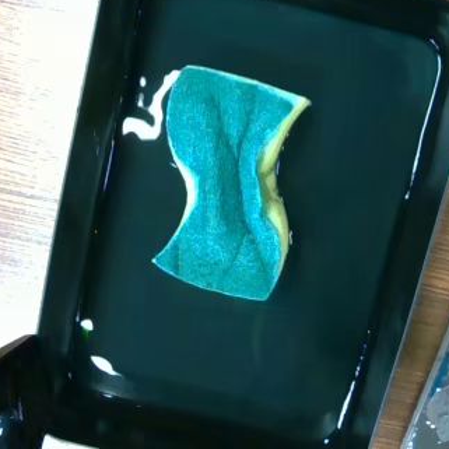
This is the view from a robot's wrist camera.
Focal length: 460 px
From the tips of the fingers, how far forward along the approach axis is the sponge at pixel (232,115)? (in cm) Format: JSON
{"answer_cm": 15.4}
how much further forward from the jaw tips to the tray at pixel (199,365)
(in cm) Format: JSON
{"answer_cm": 13.3}
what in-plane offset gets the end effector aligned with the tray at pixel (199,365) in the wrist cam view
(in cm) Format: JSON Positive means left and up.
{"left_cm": 4.8, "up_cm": -14.2}
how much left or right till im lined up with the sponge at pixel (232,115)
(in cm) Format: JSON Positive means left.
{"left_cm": 2.3}
